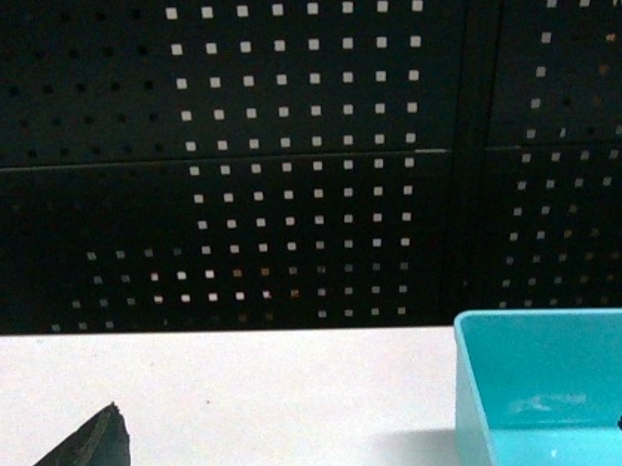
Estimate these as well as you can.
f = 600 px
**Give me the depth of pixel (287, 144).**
0.724 meters

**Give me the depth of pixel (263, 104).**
0.702 meters

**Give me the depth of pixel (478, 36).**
0.676 meters

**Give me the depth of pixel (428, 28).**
0.671 meters

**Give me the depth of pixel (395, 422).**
0.424 meters

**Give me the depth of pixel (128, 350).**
0.511 meters

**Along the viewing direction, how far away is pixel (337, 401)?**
0.447 meters

